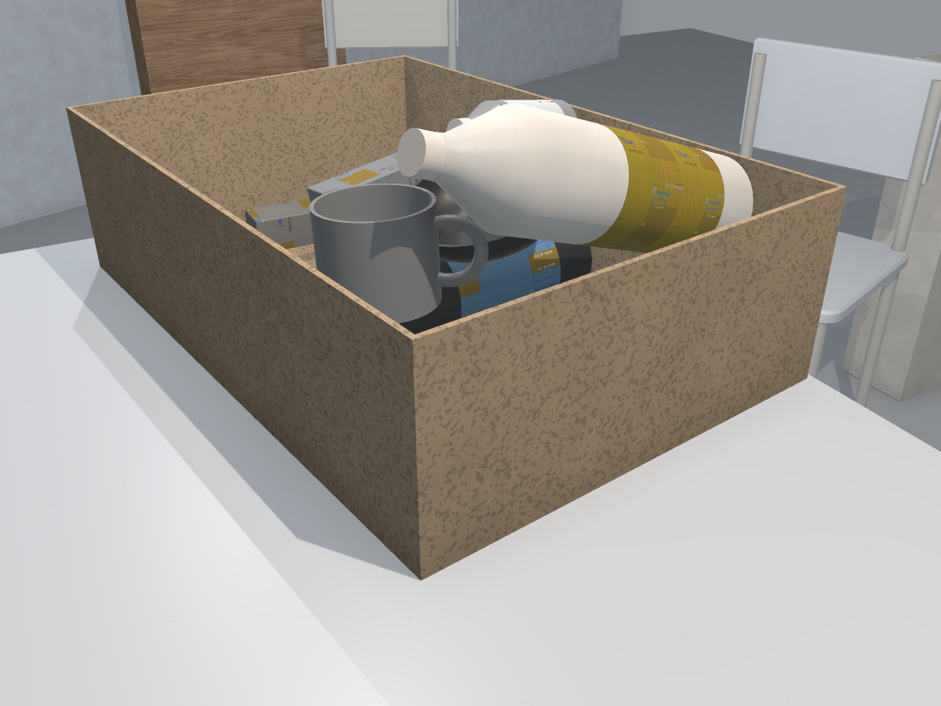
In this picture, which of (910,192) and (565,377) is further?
(910,192)

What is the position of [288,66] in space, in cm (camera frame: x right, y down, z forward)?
(-66.6, -104.7, 336.3)

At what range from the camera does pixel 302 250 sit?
1.015 metres

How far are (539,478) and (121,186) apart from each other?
1.594 ft

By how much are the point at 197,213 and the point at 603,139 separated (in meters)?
0.306

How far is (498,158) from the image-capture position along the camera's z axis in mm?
580

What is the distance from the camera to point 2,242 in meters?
3.207

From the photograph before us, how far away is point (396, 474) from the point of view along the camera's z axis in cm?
55.3

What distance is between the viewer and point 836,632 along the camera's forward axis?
0.534 meters

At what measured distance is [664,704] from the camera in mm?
490

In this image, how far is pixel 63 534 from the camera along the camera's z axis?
23.94 inches

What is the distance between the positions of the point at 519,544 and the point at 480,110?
16.49 inches

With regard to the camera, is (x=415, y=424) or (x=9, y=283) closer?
(x=415, y=424)

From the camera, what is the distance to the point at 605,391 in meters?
0.612

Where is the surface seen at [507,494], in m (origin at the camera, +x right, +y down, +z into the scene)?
(0.024, 0.091, 0.590)

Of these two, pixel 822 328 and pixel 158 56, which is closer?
pixel 822 328

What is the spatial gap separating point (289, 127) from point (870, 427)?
69.3 centimetres
